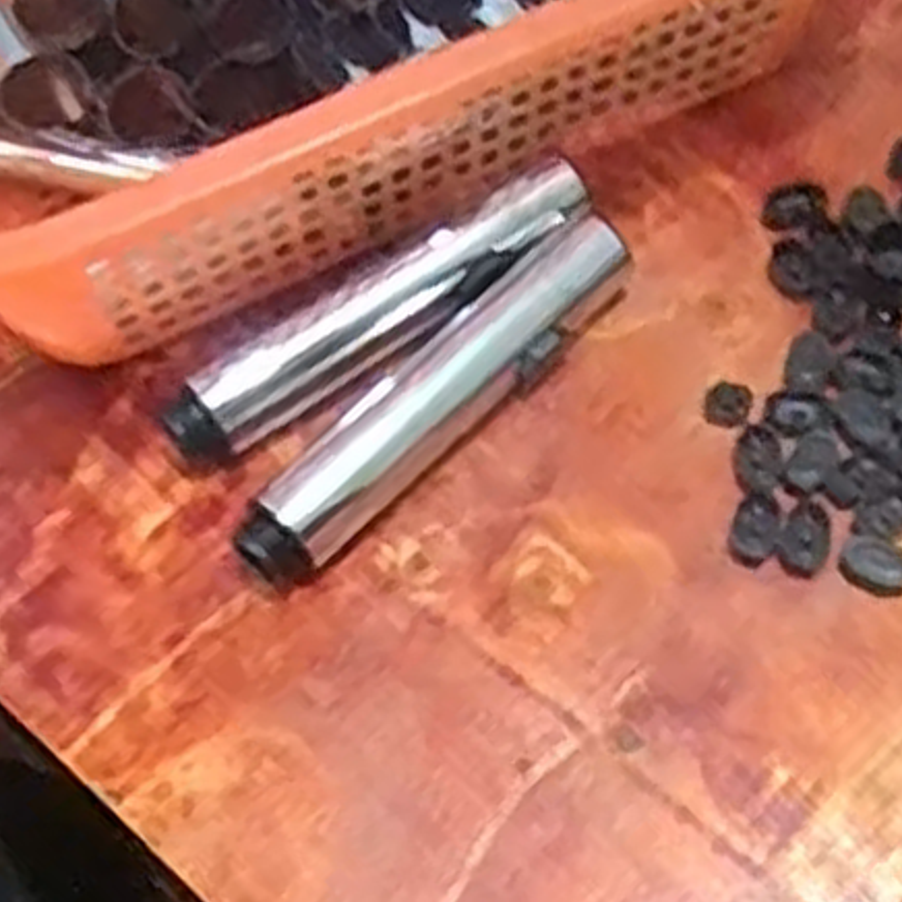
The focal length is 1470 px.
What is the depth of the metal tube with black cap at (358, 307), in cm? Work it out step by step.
Edges: (172, 446), (579, 177)
Real size ≈ 15.2 cm
Size in the image = √((579 − 172)² + (446 − 177)²) = 488 px
Depth = focal length × real size ÷ size in the image = 1470 × 15.2 ÷ 488 = 45.8 cm
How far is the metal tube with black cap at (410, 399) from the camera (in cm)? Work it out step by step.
Edges: (250, 566), (621, 237)
Real size ≈ 15.1 cm
Size in the image = √((621 − 250)² + (566 − 237)²) = 496 px
Depth = focal length × real size ÷ size in the image = 1470 × 15.1 ÷ 496 = 44.8 cm
